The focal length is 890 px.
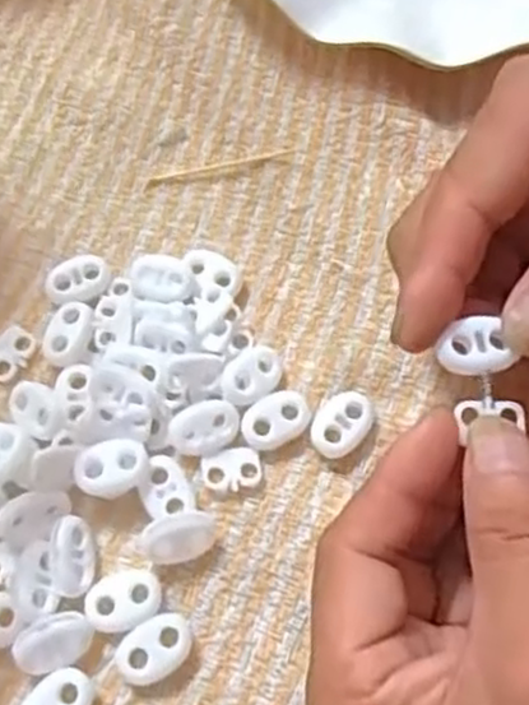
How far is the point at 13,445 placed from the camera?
26.8cm

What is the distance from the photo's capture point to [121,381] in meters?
0.277

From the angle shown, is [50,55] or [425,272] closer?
[425,272]

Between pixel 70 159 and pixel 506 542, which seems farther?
pixel 70 159

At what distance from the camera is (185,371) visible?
28.7 cm

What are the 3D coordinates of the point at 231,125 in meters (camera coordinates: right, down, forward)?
(-0.012, -0.084, 0.320)

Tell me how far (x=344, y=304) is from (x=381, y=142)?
6.5 centimetres

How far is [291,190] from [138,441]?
0.104m

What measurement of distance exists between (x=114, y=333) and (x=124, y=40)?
0.123m

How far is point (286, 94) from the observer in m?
0.331

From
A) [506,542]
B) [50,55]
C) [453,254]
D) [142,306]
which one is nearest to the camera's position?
[506,542]

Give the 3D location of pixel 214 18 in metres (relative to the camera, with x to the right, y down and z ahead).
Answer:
(-0.019, -0.133, 0.340)

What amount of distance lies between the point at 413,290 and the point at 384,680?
94 millimetres

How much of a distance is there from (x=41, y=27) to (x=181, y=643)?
0.229 meters

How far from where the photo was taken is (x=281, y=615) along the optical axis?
0.897 feet

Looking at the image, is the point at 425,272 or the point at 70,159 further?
the point at 70,159

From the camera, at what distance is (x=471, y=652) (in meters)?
0.210

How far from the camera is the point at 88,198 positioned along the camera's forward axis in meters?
0.314

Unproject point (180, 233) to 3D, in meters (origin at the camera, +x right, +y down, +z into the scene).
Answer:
(-0.030, -0.042, 0.311)

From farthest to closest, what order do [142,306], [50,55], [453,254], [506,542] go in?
[50,55]
[142,306]
[453,254]
[506,542]

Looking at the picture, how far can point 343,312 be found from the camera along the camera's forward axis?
0.304 metres

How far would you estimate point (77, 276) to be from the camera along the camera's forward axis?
297 mm

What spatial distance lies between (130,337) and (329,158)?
0.101 metres
